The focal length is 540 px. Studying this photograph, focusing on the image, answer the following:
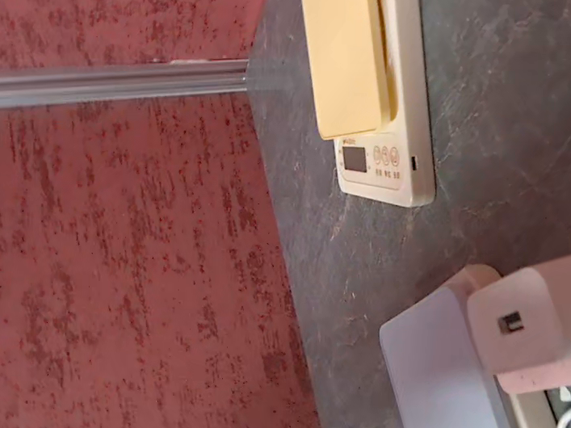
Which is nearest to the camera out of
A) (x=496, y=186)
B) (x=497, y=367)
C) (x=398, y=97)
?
(x=497, y=367)

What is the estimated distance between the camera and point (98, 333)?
30.13 inches

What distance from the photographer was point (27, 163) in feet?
2.66

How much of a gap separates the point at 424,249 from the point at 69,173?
0.58 metres

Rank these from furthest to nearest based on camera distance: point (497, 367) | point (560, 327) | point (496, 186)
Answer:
point (496, 186)
point (497, 367)
point (560, 327)

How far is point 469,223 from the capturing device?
0.32m

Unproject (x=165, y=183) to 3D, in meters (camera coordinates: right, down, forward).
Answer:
(-0.160, -0.043, 0.839)

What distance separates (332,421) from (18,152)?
1.707 ft

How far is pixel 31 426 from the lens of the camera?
0.72m

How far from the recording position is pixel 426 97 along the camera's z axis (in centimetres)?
34.8

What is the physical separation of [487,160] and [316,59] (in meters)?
0.19

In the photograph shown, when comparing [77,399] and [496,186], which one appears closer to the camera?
[496,186]

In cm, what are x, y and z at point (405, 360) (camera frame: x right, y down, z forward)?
(8.2, 9.2, 36.4)

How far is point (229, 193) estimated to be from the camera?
0.85m

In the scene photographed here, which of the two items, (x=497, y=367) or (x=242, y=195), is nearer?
(x=497, y=367)

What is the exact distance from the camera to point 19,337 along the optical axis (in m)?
0.75

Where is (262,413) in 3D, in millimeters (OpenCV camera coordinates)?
(-22, 247, 771)

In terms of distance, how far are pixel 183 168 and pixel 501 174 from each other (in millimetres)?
624

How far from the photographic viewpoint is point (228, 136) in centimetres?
87.9

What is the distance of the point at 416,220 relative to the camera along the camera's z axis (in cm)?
39.0

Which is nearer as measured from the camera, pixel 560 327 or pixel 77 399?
pixel 560 327

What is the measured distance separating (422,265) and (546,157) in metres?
0.16

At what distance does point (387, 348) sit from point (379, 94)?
168 millimetres
